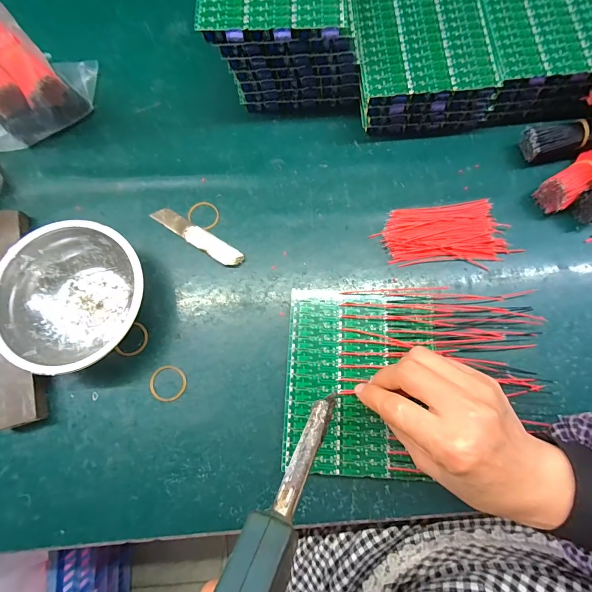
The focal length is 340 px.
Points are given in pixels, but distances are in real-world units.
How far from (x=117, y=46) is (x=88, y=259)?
0.847 ft

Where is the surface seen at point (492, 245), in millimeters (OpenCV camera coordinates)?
(187, -48, 321)

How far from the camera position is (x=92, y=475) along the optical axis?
281mm

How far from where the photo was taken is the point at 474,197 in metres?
0.338

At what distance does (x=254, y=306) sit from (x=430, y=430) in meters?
0.178

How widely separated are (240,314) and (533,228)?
0.964 ft

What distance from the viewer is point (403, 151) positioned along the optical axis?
354 mm

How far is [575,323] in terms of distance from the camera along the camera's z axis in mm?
302

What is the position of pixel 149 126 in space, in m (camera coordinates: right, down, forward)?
(-0.157, -0.182, 0.363)

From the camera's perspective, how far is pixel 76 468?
282 millimetres

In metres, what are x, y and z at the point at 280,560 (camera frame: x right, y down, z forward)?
(-0.008, 0.135, 0.173)

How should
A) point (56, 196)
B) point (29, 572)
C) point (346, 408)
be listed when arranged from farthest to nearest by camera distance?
point (29, 572) > point (56, 196) > point (346, 408)

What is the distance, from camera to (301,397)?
282mm

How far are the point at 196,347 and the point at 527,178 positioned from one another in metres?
0.366

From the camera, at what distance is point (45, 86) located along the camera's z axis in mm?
320

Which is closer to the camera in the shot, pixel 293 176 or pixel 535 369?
pixel 535 369

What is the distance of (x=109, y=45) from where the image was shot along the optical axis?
1.271ft

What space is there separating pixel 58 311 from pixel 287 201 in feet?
0.792

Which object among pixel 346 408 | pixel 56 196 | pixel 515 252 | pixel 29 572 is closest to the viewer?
pixel 346 408

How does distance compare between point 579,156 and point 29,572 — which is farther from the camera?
point 29,572

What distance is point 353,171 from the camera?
34.9 cm

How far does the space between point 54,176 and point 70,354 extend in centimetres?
19.9

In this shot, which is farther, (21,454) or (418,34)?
(418,34)
